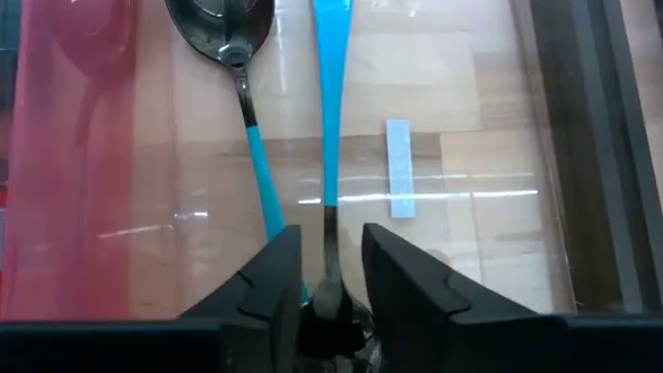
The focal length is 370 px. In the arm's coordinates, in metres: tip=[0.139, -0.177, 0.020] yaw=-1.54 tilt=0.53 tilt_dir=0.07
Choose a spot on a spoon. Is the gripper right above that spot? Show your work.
Spoon: at (326, 115)
Going straight down, the gripper lands at: (333, 248)
Gap right in the image ≈ -0.002 m
Gap up in the image ≈ 0.052 m
Image right, in the arm's axes = (cos(yaw), sin(yaw)) = (cos(-1.54), sin(-1.54)) = (0.031, -1.000)
Image up, in the arm's axes = (-sin(yaw), cos(yaw)) = (1.000, 0.031)
Move = gap right · image right + gap up · image up = -0.002 · (0.031, -1.000) + 0.052 · (1.000, 0.031) = (0.052, 0.004) m
Target = tip + move = (0.139, -0.177) + (0.052, 0.004) = (0.191, -0.173) m
Distance to move = √(0.052² + 0.004²) = 0.052 m
Lined up (within 0.02 m)? 0.052 ≥ 0.02, so no
